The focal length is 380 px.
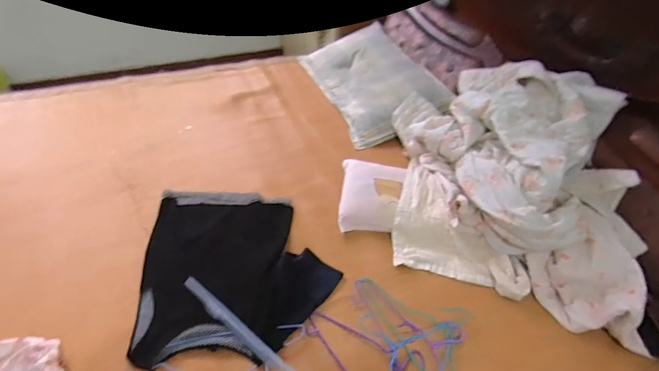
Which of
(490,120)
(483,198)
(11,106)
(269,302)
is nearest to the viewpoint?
(269,302)

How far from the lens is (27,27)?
2.107 meters

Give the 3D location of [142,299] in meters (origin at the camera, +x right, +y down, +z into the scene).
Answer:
(-0.458, 0.280, 0.932)

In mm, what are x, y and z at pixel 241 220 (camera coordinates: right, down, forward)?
(-264, 105, 1148)

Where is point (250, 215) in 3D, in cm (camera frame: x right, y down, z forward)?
(-24.1, 9.0, 116.4)

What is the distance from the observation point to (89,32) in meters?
2.326

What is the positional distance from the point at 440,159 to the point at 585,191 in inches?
17.24

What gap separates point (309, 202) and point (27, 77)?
2.033m

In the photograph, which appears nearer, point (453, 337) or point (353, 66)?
point (453, 337)

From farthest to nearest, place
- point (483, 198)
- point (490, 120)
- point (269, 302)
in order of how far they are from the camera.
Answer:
point (490, 120) → point (483, 198) → point (269, 302)

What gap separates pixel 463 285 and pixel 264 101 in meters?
1.033

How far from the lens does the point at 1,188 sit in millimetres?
1121

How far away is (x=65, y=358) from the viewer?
32.83 inches

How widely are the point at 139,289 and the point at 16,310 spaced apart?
0.890 feet

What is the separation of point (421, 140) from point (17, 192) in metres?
1.254

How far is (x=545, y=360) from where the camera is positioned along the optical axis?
90.5 cm

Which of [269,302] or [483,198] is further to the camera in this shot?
[483,198]

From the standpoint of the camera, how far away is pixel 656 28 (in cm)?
100.5

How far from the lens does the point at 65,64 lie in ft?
7.516

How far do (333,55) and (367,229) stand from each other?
944mm

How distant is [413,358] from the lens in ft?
2.971

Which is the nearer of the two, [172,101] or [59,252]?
[59,252]

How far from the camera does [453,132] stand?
1216 mm
